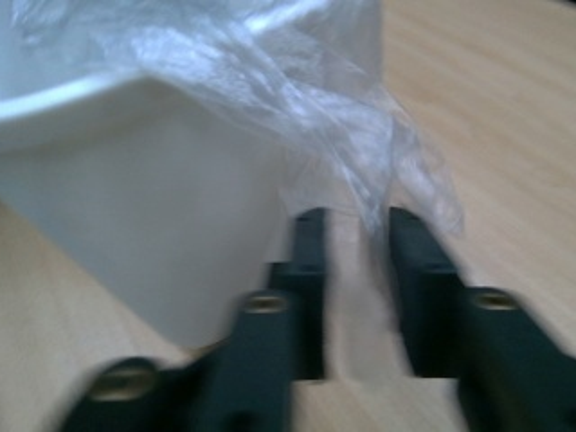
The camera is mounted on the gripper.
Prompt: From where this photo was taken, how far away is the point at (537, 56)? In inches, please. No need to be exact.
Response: It's 13 inches away.

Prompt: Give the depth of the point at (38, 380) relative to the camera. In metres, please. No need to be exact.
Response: Roughly 0.21 metres from the viewpoint.

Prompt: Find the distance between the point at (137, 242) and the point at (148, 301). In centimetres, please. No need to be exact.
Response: I get 4 centimetres.

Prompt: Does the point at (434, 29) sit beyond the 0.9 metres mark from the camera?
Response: no

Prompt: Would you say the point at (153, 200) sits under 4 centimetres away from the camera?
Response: no

